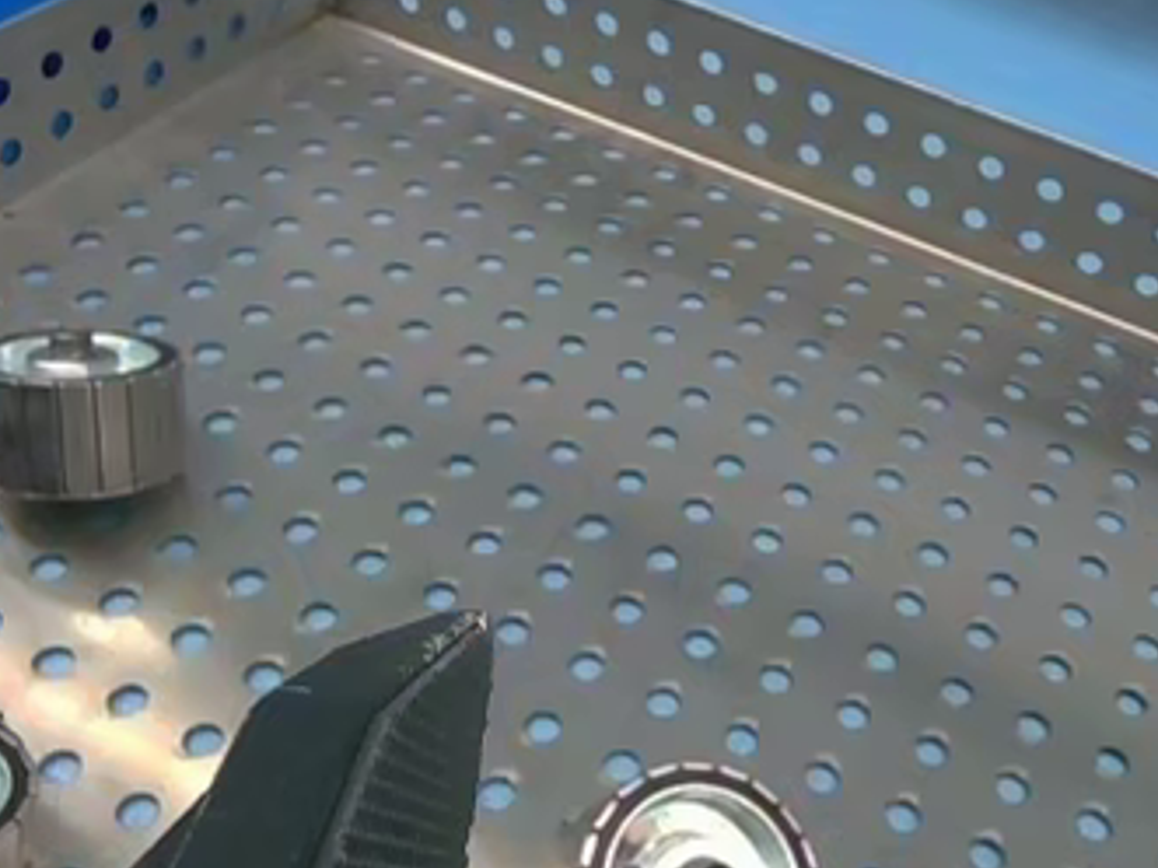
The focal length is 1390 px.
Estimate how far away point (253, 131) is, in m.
0.364
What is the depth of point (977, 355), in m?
0.353
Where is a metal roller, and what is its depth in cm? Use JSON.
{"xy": [75, 407], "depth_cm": 24.0}
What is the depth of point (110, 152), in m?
0.344
